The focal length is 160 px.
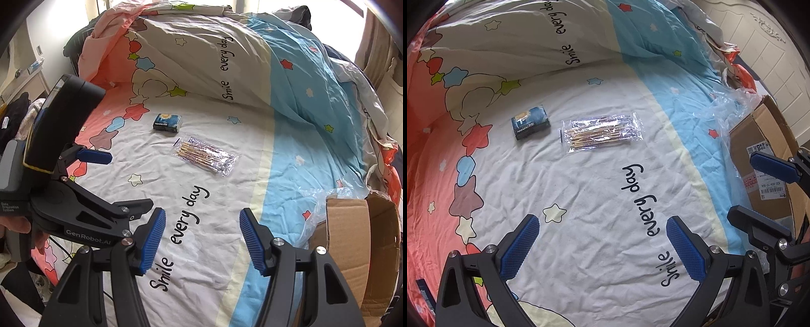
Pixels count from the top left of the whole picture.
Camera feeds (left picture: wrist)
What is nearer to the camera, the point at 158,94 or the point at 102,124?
the point at 102,124

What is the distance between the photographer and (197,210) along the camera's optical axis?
268mm

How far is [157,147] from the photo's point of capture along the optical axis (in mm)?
336

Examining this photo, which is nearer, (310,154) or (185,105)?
(310,154)

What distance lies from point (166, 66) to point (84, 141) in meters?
0.33

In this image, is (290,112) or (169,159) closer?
(169,159)

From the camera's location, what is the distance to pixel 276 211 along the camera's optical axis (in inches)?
10.53

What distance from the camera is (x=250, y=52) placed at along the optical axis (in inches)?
11.50

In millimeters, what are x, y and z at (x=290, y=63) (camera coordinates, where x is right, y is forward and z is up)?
(225, 270, 276)

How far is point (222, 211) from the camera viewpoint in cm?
26.8

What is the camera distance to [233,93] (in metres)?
0.38

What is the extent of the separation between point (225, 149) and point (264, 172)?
10.0 cm

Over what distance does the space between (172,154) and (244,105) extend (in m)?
0.27

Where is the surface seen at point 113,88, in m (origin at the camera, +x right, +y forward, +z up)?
(-0.347, 0.466, 0.328)

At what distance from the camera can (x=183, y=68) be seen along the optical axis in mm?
363

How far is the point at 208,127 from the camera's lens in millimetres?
369

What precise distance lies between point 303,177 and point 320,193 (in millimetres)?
60

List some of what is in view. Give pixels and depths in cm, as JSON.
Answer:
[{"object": "packet", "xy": [166, 122], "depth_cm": 34.6}, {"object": "bag", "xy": [206, 155], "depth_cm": 32.0}]
